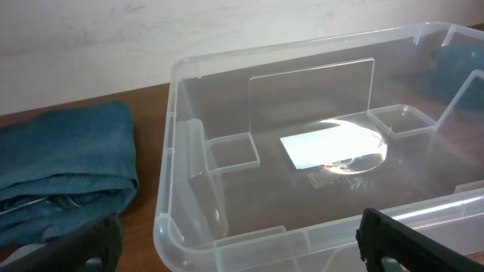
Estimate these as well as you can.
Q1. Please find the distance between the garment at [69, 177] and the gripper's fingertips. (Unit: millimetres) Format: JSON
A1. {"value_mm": 265}

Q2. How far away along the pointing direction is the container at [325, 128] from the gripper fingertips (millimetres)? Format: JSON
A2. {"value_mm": 292}

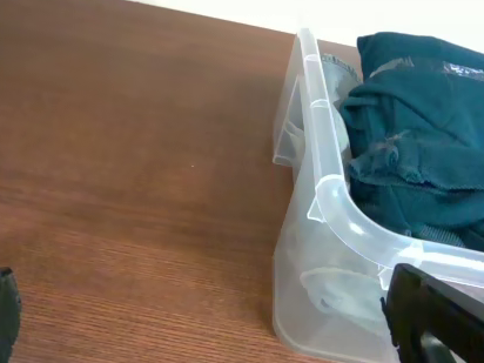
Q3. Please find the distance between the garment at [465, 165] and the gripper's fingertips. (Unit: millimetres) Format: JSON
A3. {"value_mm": 178}

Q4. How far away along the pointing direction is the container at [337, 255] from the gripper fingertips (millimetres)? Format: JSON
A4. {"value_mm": 49}

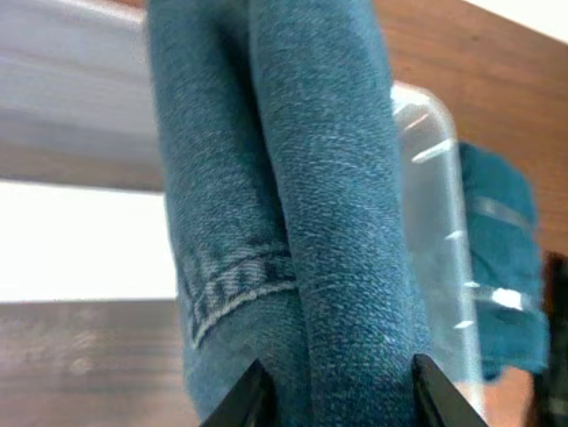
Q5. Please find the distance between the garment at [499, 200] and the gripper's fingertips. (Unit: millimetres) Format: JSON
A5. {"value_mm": 305}

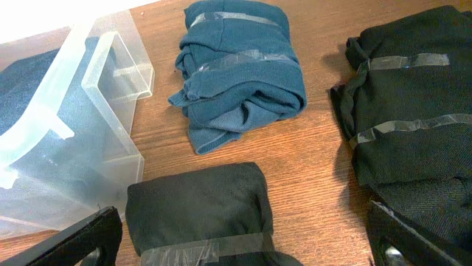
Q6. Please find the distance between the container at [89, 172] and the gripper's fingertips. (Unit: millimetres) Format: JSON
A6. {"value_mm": 142}

